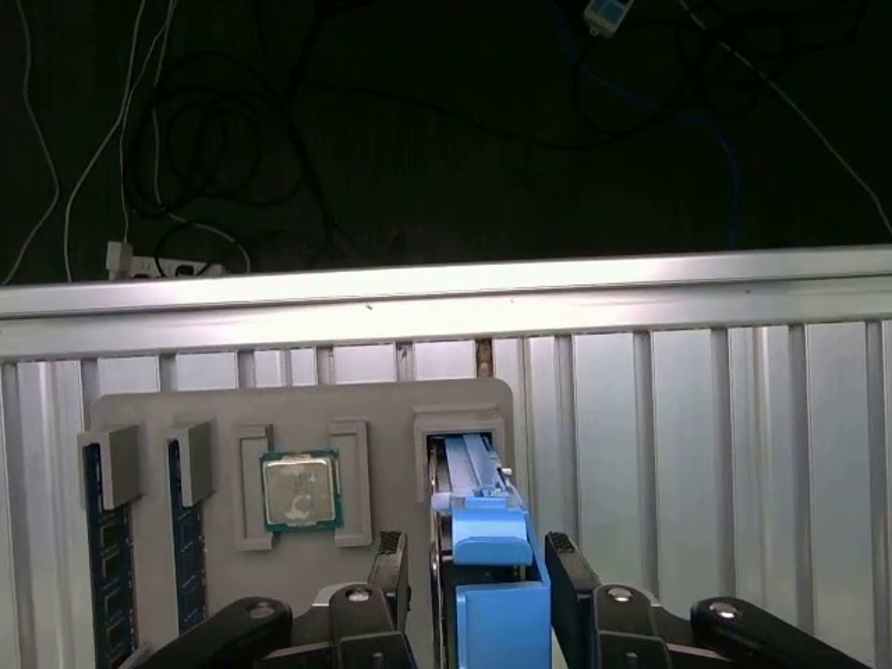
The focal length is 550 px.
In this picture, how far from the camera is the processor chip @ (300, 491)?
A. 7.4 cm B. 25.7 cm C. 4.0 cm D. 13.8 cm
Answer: B.
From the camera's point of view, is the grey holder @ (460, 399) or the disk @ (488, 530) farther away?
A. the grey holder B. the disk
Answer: A.
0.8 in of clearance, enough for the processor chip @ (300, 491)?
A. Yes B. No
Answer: B.
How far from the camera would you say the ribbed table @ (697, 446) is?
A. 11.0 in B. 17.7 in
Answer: A.
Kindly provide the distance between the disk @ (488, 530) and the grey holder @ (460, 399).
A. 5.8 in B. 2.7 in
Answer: A.
